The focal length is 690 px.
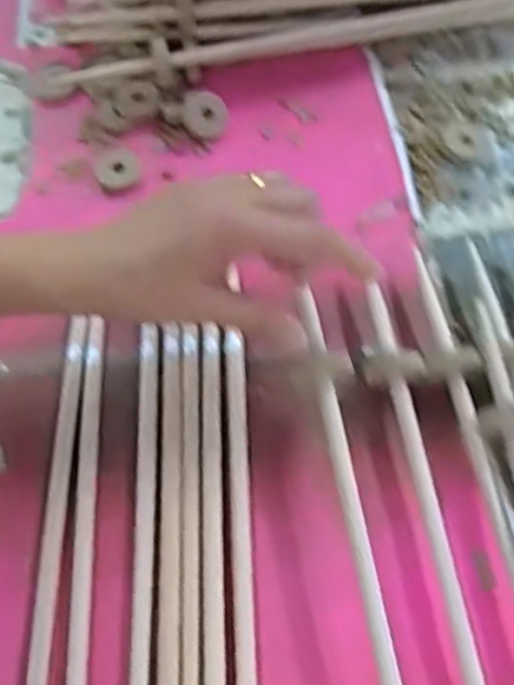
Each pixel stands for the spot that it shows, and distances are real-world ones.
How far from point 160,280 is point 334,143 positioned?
0.242 meters

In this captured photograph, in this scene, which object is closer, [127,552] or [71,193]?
[127,552]

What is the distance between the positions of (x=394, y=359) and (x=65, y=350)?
0.206 metres

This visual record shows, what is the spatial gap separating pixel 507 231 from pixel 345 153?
0.128 metres

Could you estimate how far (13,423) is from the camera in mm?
426

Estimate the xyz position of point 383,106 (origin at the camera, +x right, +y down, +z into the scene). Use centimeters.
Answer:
(9.8, -18.6, 53.1)

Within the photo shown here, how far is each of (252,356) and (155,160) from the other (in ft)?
0.578

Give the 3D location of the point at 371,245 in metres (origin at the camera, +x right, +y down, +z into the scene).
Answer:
(0.080, -0.071, 0.494)

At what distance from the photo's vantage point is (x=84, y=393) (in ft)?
1.425

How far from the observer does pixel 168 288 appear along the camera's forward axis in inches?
13.49

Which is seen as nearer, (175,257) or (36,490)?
(175,257)

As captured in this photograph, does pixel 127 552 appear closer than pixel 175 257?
No

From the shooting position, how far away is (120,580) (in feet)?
1.319

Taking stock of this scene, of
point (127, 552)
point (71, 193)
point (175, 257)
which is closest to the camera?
point (175, 257)

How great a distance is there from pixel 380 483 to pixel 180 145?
28.0 centimetres

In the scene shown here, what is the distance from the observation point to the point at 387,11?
20.47 inches

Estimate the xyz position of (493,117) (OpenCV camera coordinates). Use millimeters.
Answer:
(186, -180, 546)

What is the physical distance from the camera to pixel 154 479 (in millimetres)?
422

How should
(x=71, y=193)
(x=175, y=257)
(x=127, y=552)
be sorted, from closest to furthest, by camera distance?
1. (x=175, y=257)
2. (x=127, y=552)
3. (x=71, y=193)

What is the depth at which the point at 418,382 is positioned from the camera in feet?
1.409

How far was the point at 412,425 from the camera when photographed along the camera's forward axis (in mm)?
431

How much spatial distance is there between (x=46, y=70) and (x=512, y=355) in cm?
41.7

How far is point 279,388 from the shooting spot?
1.465 ft
